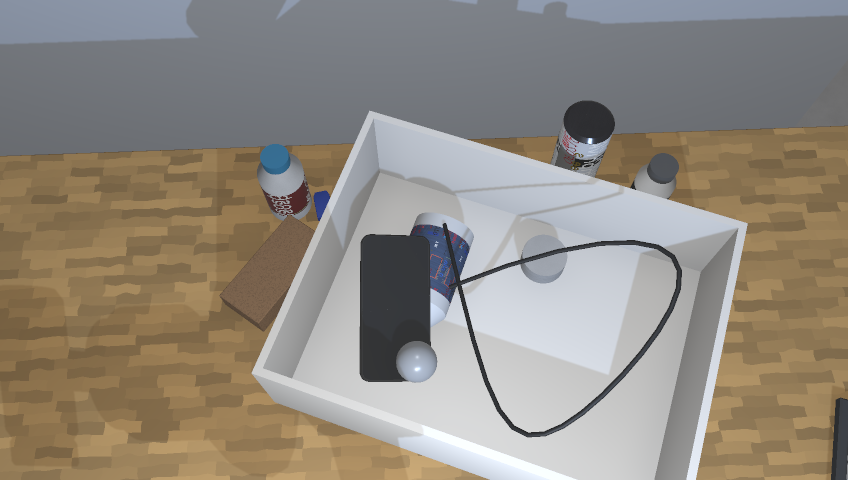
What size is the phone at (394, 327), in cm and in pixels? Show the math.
Real size ≈ 14.5 cm
Edges: (394, 381), (396, 235)
Apparent size = √((396 - 394)² + (381 - 235)²) = 146 px
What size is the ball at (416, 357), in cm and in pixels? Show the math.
Real size ≈ 3.8 cm
Edges: (416, 341), (416, 382)
Apparent size = 382 - 341 = 41 px
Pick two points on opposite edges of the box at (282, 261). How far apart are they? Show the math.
Real size ≈ 12.0 cm
Edges: (241, 314), (309, 228)
Apparent size = √((309 - 241)² + (314 - 228)²) = 110 px
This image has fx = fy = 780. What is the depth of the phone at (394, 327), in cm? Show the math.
Depth = focal length · real size / apparent size = 780 · 14.5 / 146 = 77.5 cm
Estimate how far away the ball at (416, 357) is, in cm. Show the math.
Depth = focal length · real size / apparent size = 780 · 3.8 / 41 = 72.3 cm
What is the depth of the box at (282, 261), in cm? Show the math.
Depth = focal length · real size / apparent size = 780 · 12.0 / 110 = 85.1 cm
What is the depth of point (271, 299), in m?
0.837
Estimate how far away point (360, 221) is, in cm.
90.5
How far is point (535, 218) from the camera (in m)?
0.900
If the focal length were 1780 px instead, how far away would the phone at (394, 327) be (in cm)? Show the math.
Depth = focal length · real size / apparent size = 1780 · 14.5 / 146 = 176.8 cm
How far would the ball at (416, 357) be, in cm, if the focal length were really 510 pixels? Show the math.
Depth = focal length · real size / apparent size = 510 · 3.8 / 41 = 47.3 cm
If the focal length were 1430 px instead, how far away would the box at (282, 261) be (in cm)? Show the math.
Depth = focal length · real size / apparent size = 1430 · 12.0 / 110 = 156.0 cm
